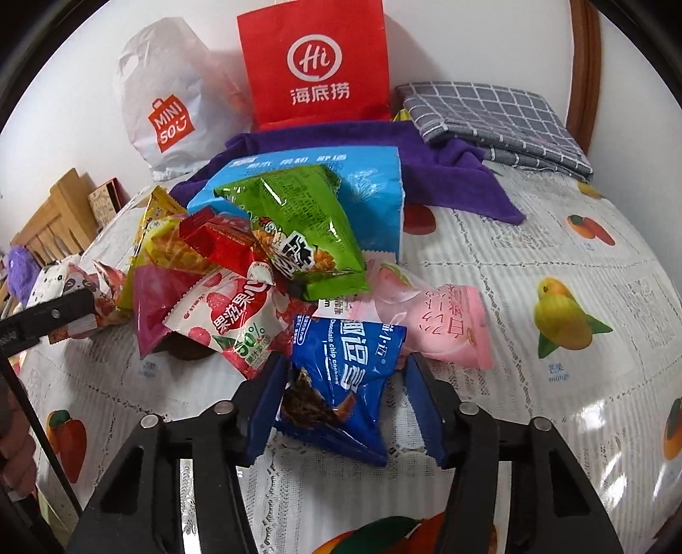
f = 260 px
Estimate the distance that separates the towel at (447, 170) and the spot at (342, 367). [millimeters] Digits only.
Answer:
193
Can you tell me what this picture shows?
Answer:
A gripper reaches toward a pile of colorful snack packets on a table with a fruit-print cover, with shopping bags and folded cloths behind them.
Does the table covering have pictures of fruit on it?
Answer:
Yes, there are pictures of fruit printed on it.
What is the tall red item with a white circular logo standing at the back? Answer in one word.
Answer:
Bag
